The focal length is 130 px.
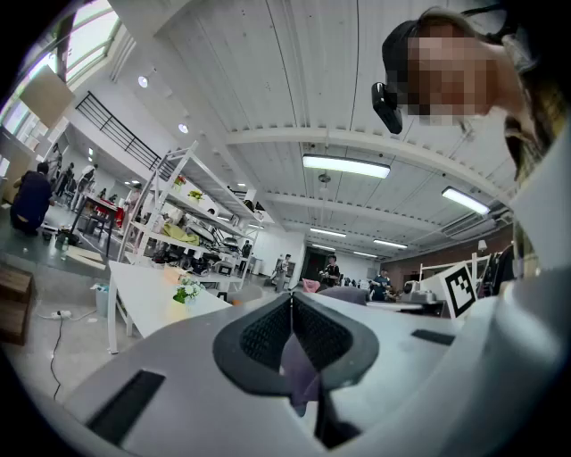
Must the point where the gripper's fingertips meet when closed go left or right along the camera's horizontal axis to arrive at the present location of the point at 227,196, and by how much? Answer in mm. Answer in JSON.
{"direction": "left", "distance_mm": 943}

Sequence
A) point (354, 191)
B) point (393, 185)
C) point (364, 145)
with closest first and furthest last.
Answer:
1. point (364, 145)
2. point (393, 185)
3. point (354, 191)

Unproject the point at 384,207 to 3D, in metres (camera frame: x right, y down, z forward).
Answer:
(2.271, -0.486, 2.795)

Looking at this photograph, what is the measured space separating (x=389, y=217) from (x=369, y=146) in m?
2.280

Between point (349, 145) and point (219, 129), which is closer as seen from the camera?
point (349, 145)

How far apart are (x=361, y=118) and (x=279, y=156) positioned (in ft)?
4.900

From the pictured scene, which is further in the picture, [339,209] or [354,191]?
[339,209]

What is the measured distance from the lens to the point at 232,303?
138.6 centimetres

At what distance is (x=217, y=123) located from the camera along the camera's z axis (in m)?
1.674

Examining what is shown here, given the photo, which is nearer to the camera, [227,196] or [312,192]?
[227,196]

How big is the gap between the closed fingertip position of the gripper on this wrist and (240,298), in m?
1.612

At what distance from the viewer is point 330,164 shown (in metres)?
1.680

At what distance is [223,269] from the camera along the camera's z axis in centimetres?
222.6

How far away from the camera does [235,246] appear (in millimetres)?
2171

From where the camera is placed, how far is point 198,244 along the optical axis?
1.435 m

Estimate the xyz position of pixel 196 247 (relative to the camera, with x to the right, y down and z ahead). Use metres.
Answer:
(-1.063, 0.230, 1.383)

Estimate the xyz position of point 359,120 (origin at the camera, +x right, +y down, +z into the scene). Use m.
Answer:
(0.864, -1.321, 1.275)

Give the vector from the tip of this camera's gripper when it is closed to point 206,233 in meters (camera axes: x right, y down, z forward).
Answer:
(-1.105, 0.020, 1.538)

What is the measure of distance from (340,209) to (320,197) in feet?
1.863

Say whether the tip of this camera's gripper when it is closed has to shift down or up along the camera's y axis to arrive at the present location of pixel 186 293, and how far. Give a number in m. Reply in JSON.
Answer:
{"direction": "down", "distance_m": 0.228}

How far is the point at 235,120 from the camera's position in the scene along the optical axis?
1.697 metres

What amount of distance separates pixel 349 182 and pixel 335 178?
0.300 metres

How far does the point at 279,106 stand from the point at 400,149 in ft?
5.271

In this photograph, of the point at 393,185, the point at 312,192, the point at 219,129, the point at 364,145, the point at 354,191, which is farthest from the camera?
the point at 312,192

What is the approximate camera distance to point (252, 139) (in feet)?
5.877

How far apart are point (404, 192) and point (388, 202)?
18.66 inches

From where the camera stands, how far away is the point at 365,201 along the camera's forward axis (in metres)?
2.817
